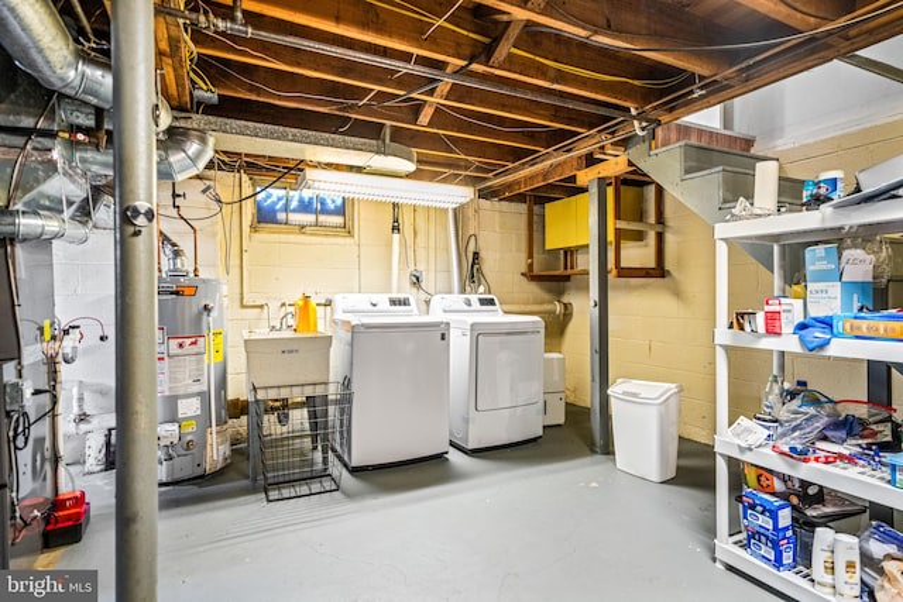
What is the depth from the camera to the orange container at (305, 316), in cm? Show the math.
Edges: (305, 293), (304, 333)
Actual span parallel to the image plane ≈ 29.7 cm
Span in the image = √((305 − 304)² + (333 − 293)²) = 40 px
Focal length ≈ 460 px
Depth = focal length × actual span ÷ span in the image = 460 × 29.7 ÷ 40 = 341.6 cm
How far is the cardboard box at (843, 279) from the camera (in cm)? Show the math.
Edges: (834, 243), (834, 315)
Actual span parallel to the image plane ≈ 27.5 cm
Span in the image = 315 − 243 = 72 px
Depth = focal length × actual span ÷ span in the image = 460 × 27.5 ÷ 72 = 175.7 cm
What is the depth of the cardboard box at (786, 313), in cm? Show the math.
Edges: (763, 315), (804, 315)
Actual span parallel to the image plane ≈ 16.7 cm
Span in the image = 804 − 763 = 41 px
Depth = focal length × actual span ÷ span in the image = 460 × 16.7 ÷ 41 = 187.4 cm
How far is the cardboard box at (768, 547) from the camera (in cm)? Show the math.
Edges: (745, 549), (796, 549)
Actual span parallel to the image plane ≈ 20.8 cm
Span in the image = 796 − 745 = 51 px
Depth = focal length × actual span ÷ span in the image = 460 × 20.8 ÷ 51 = 187.6 cm
